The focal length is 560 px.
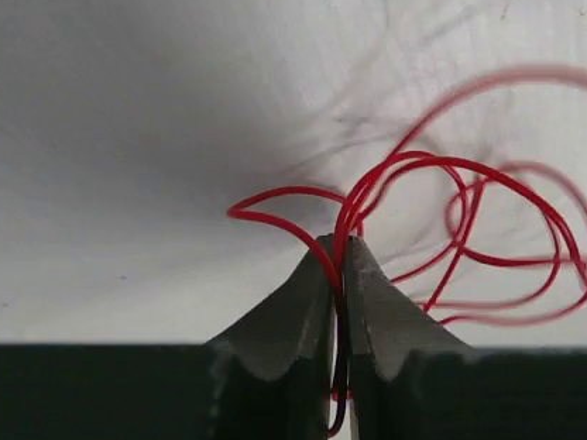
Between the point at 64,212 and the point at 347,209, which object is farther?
the point at 347,209

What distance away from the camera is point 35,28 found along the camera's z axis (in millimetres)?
88

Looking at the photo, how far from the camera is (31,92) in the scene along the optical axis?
9.7cm

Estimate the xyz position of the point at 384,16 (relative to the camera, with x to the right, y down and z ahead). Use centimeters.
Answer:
(1.7, -3.7, 9.8)

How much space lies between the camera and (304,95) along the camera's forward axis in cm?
10.9

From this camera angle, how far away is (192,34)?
0.09 metres

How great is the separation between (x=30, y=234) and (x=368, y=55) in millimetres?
82

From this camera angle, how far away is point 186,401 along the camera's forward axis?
0.03m

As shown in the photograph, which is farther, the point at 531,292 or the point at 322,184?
the point at 531,292

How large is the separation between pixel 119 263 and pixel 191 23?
0.07 meters

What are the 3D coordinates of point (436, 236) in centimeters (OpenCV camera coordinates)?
(4.2, 0.5, 16.1)

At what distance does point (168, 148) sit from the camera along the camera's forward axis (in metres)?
0.11

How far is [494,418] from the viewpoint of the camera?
29 mm

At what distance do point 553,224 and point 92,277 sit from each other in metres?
0.14

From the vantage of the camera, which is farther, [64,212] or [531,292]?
[531,292]

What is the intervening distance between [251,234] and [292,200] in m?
0.01

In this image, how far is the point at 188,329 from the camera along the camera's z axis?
0.17m
